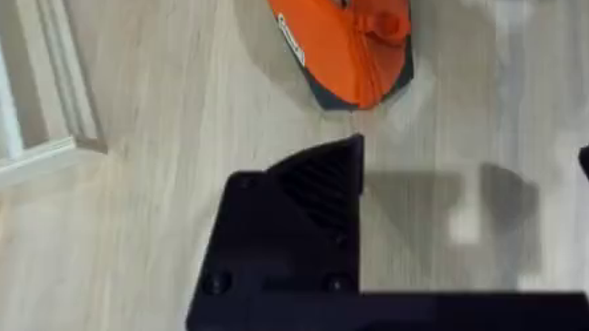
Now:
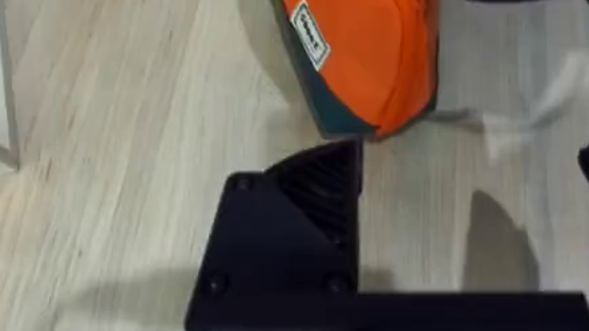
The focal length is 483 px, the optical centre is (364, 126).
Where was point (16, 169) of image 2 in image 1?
[104, 152]
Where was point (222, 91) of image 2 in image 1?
[242, 77]
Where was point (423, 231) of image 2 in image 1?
[409, 178]
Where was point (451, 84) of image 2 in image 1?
[432, 50]
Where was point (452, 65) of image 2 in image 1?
[434, 32]
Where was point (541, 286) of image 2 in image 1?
[509, 215]
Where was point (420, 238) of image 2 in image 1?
[407, 183]
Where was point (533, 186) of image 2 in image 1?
[505, 133]
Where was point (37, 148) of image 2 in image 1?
[116, 136]
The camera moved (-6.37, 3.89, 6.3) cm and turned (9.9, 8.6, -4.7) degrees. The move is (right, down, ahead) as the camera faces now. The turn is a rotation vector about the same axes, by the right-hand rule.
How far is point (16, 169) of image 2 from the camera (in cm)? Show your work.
Same point in image 1: (104, 152)
Lens distortion: small
With the camera's turn undone = (104, 152) rotated by (-9.9, -8.6, 4.7) degrees = (-11, 217)
Shift in y = 217 - 169 = 48 px
Pixels from centre = 217 - 126 = 91 px
Depth = (focal length * move down - pixels from centre * move ahead) / shift = (483 * 3.89 - 91 * 6.3) / 48 = (1878.87 - 573.3) / 48 = 1305.57 / 48 = 27.2 cm
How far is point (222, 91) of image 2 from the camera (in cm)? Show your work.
Same point in image 1: (242, 77)
Lens distortion: small
With the camera's turn undone = (242, 77) rotated by (-9.9, -8.6, 4.7) degrees = (163, 147)
Shift in x = 163 - 222 = -59 px
Pixels from centre = 163 - 364 = -201 px
Depth = (focal length * move right - pixels from centre * move ahead) / shift = (483 * (-6.37) - (-201) * 6.3) / (-59) = (-3076.71 - (-1266.3)) / (-59) = -1810.41 / (-59) = 30.7 cm
